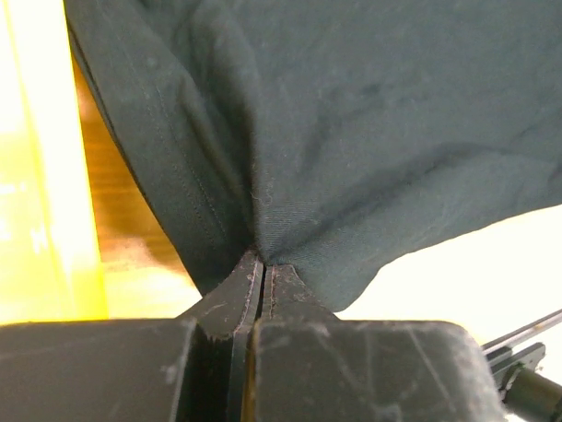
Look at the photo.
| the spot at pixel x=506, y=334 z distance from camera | 450 mm |
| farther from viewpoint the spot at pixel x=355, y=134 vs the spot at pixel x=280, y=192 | The spot at pixel x=355, y=134 |
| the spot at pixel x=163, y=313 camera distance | 197 mm |
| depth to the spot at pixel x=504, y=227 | 385 mm |
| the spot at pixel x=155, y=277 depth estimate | 191 mm |
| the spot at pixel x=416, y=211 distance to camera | 225 mm |
